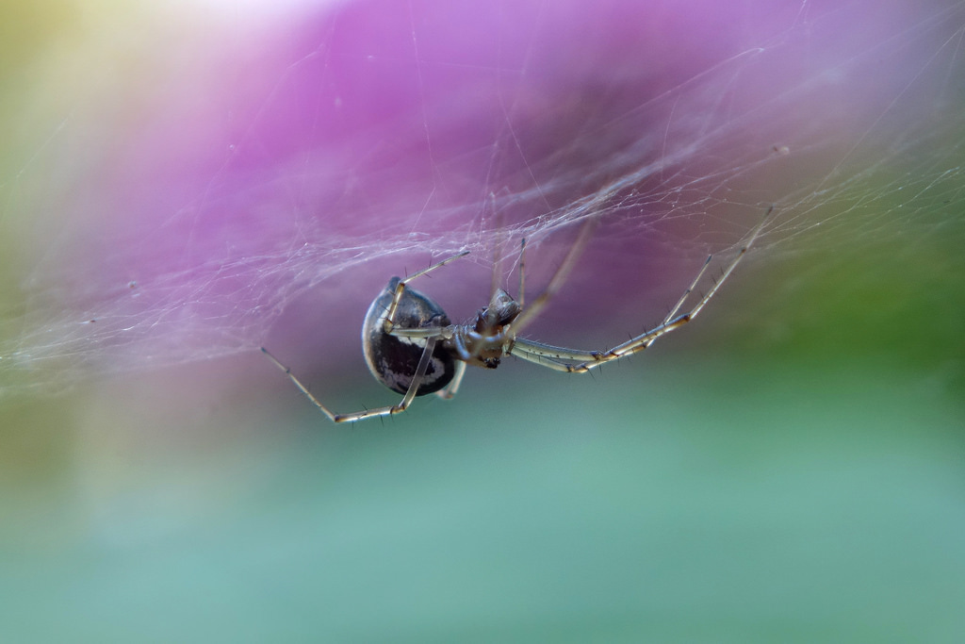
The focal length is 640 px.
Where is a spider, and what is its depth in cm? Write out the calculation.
Pixel: (485, 338)
Edges: (281, 369), (756, 238)
Apparent size = √((756 − 281)² + (369 − 238)²) = 493 px
True size ≈ 1.9 cm
Distance = focal length × true size ÷ apparent size = 640 × 1.9 ÷ 493 = 2.5 cm
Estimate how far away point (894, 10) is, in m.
0.02
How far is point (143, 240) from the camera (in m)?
0.03
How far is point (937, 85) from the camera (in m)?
0.02
